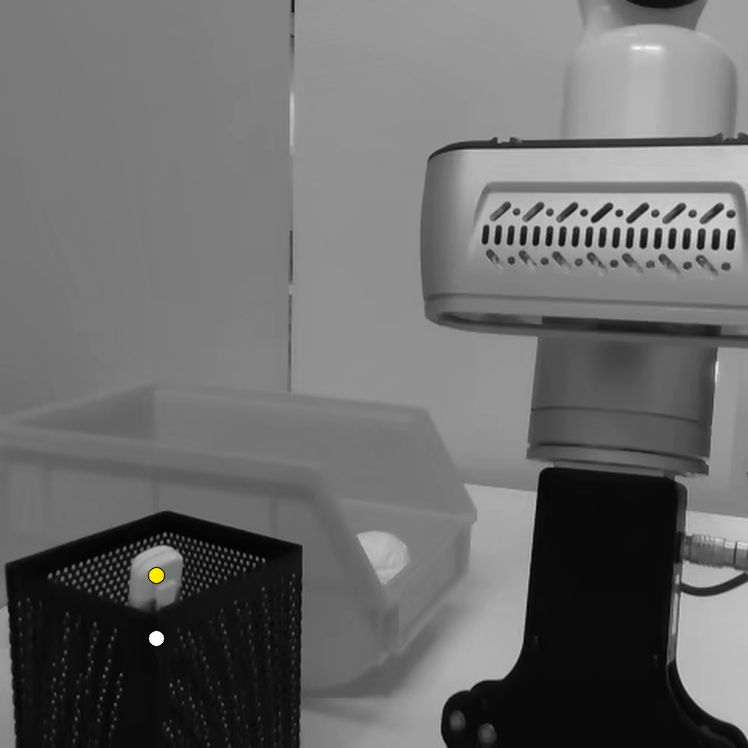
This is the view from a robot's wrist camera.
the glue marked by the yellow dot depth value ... 0.294 m
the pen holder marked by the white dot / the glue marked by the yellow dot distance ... 0.019 m
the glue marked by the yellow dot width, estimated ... 0.015 m
